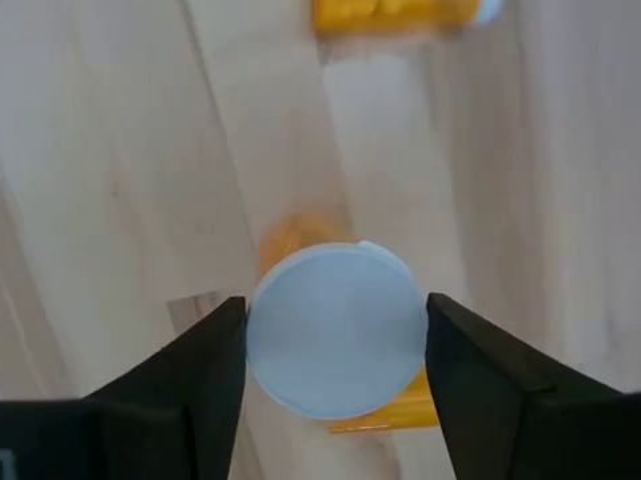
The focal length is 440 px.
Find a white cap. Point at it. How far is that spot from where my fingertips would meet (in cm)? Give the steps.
Where the fingertips would meet: pixel (328, 316), depth ≈ 10.9 cm
White cap: pixel (338, 319), depth ≈ 9.6 cm
Ahead = object depth − fingertip depth = 9.6 − 10.9 = -1.3 cm
Right of the fingertips ≈ 0.1 cm
Down from the fingertips ≈ -0.2 cm
Straight-line distance = √(ahead² + right² + down²) = √((-1.3)² + 0.1² + (-0.2)²) = 1.3 cm
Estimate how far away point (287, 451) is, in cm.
21.5
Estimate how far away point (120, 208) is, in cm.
17.8
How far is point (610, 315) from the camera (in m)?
0.201
